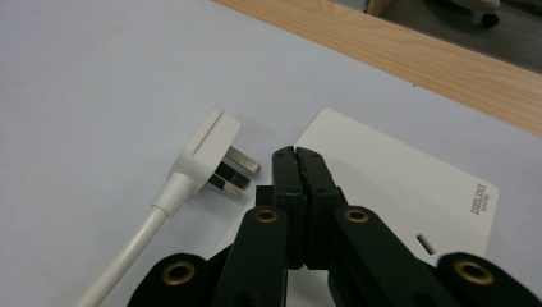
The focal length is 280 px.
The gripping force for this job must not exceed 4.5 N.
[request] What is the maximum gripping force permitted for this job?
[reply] The maximum permitted gripping force is 4.5 N.
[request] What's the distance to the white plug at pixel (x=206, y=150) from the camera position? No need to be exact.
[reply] Roughly 118 millimetres.
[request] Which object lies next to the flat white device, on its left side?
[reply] A white electrical plug.
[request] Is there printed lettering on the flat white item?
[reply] Yes, there is.
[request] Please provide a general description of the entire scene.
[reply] A black gripper with closed fingers is positioned over a pale work surface. A white plug with metal prongs and a thick cord lies beside a flat white device with rounded corners. A wood-toned edge borders the surface, and a dark floor area is visible beyond it.
